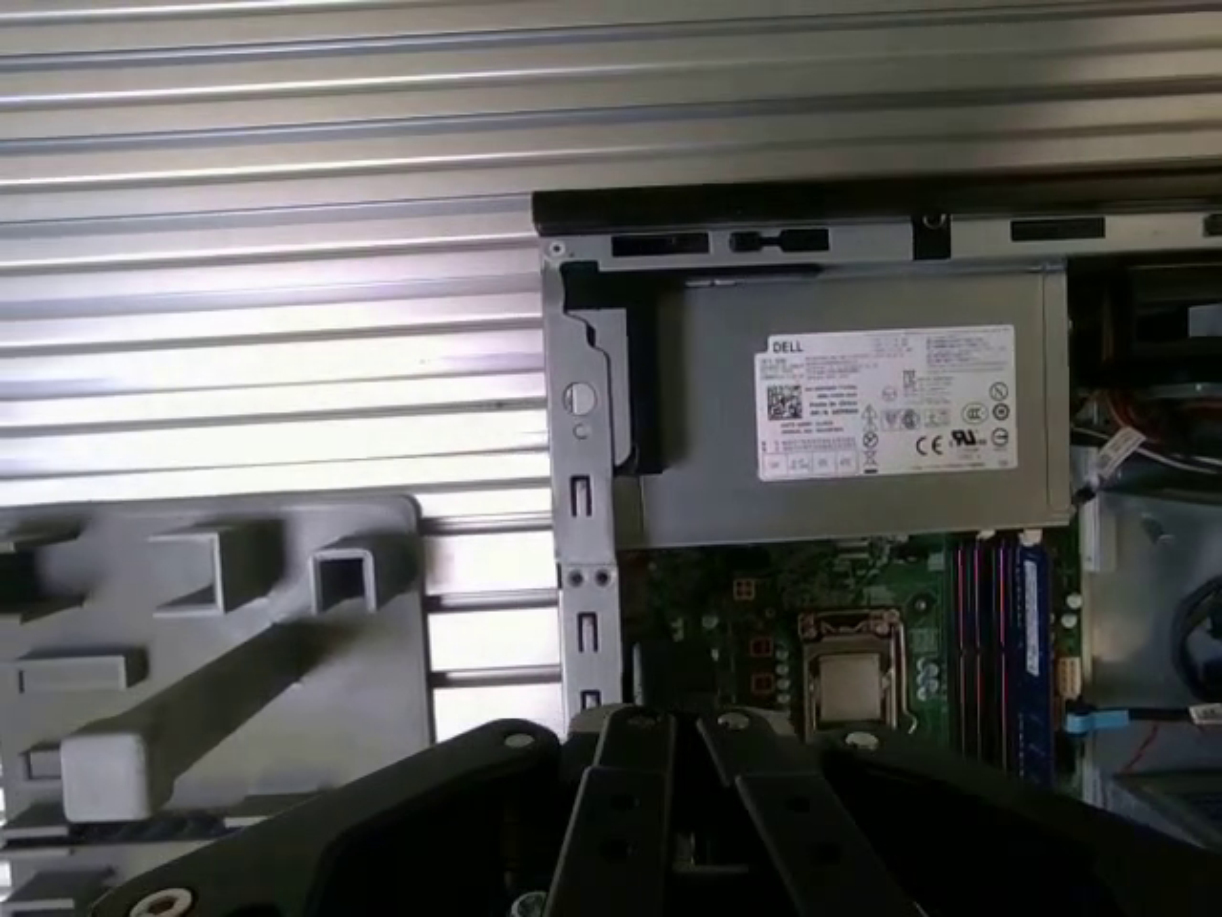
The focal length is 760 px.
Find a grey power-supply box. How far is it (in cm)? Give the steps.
Pixel: (860, 413)
Edge pixels: (660, 413), (1067, 395)
Size in pixels = √((1067 - 660)² + (413 - 395)²) = 407 px
Physical size ≈ 12.2 cm
Distance = focal length · physical size / size in pixels = 760 · 12.2 / 407 = 22.8 cm
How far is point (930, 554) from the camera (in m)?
0.369
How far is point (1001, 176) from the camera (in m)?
0.368
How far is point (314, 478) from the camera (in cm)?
37.8
